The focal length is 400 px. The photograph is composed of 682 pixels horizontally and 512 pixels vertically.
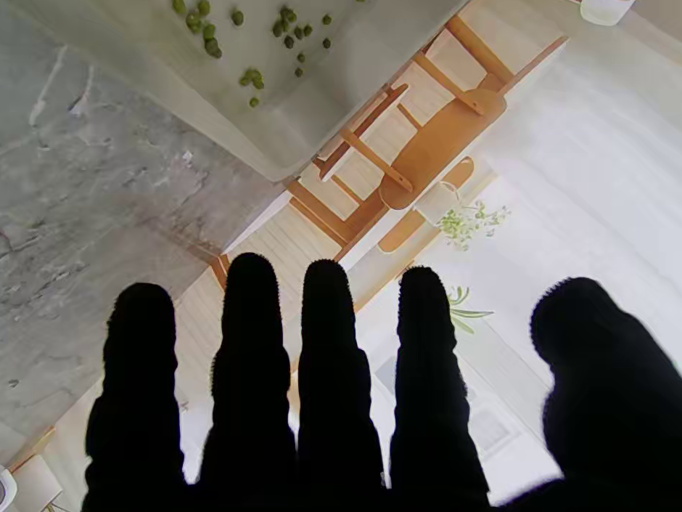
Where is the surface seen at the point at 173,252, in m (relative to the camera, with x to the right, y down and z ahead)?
(-0.156, -0.003, 0.372)

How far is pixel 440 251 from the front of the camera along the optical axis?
0.461m

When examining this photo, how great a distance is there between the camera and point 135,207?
250 millimetres

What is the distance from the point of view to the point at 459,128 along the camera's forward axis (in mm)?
462

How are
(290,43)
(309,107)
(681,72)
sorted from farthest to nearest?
(681,72), (309,107), (290,43)

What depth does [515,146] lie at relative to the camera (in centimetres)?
44.3

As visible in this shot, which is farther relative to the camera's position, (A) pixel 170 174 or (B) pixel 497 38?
(B) pixel 497 38

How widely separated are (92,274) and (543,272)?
419mm

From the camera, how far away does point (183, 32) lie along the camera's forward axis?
16.4 cm

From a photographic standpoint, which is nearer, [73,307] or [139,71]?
[139,71]

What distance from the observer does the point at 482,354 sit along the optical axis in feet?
1.440

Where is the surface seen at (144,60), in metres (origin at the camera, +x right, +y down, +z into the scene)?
(-0.052, -0.052, 0.106)

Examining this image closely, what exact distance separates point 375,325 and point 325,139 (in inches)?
10.30

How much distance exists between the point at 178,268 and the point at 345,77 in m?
0.262

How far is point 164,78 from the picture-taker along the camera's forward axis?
0.115m

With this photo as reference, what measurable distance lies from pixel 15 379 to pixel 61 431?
0.285 metres

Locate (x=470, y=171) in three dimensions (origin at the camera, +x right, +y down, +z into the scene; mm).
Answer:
(150, -98, 455)

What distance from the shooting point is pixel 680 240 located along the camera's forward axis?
15.46 inches

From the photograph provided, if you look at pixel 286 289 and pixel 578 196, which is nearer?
pixel 578 196

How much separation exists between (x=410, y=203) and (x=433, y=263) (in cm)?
7.7

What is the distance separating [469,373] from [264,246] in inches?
11.42

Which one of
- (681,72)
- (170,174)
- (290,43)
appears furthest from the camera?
(681,72)

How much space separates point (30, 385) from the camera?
1.159ft
